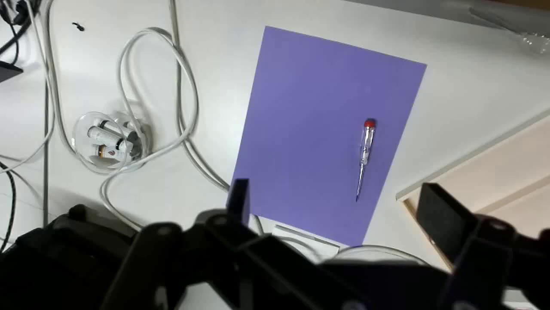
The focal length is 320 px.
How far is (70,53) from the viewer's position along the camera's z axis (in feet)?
2.013

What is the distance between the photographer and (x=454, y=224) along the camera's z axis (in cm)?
12.9

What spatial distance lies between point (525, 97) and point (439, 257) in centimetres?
27.7

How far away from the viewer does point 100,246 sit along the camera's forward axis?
605 millimetres

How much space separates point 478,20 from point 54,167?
0.840m

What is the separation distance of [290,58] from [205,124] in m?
0.195

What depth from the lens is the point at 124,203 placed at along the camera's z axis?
672 millimetres

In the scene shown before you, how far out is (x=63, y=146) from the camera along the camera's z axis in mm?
673

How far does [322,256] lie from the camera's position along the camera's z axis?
58.3 centimetres

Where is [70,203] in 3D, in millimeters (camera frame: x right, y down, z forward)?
(-464, 105, 710)

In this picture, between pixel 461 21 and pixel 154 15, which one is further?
pixel 154 15

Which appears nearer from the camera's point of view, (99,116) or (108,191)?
(99,116)

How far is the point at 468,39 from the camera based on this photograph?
44.8cm

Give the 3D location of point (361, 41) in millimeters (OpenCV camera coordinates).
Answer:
(130, -177, 484)

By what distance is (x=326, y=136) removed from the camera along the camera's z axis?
0.532 metres

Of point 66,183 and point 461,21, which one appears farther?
point 66,183

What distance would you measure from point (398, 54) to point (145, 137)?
18.63 inches

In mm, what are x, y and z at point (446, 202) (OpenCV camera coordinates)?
(73, 19, 135)

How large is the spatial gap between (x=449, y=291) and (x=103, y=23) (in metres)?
0.680

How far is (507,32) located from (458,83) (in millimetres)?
87

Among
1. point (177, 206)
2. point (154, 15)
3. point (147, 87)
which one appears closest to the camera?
point (154, 15)

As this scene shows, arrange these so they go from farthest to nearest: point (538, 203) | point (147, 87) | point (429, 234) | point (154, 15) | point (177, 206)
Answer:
point (177, 206), point (147, 87), point (154, 15), point (538, 203), point (429, 234)

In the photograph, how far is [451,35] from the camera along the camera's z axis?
0.452 meters
